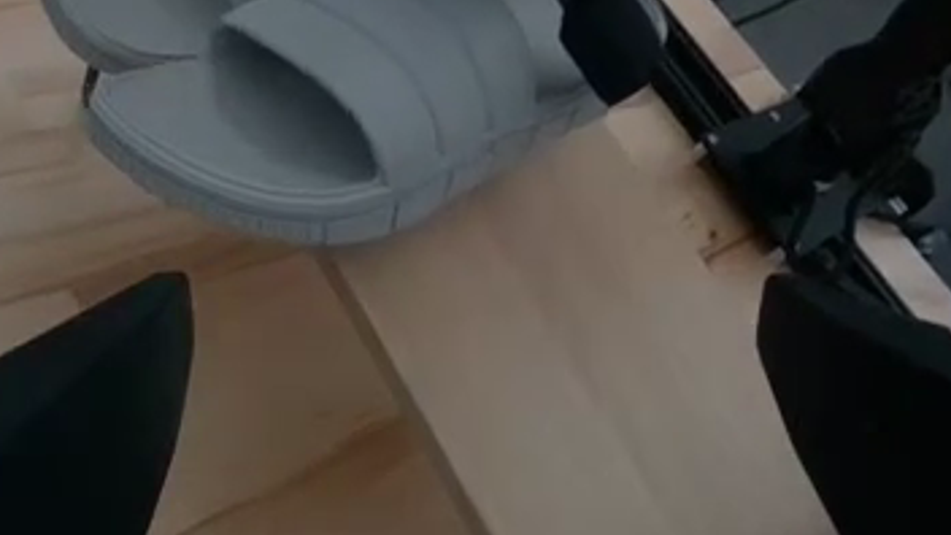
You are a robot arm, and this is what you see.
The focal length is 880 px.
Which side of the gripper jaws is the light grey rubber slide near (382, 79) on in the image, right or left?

left

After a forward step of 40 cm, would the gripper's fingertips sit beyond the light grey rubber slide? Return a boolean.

true

